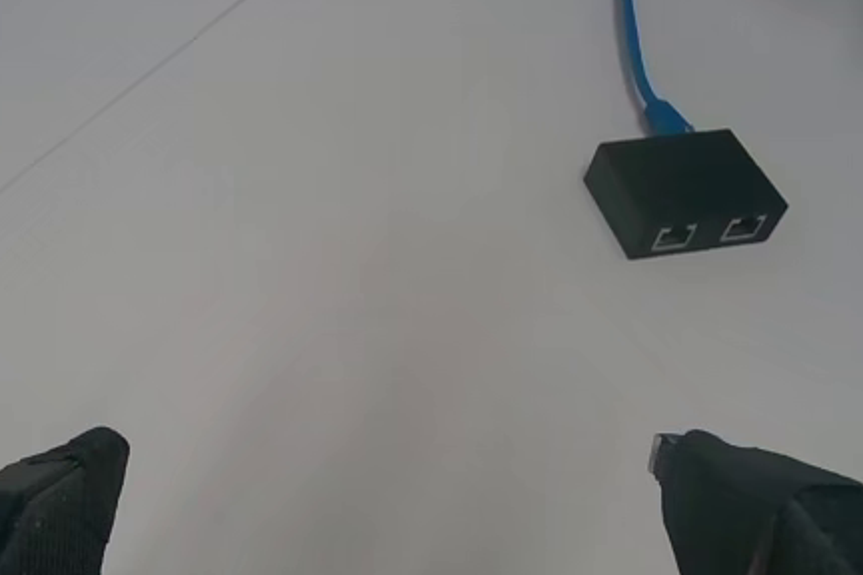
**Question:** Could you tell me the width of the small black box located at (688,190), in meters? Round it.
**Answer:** 0.06 meters

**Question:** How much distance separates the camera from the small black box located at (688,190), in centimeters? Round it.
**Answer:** 27 centimeters

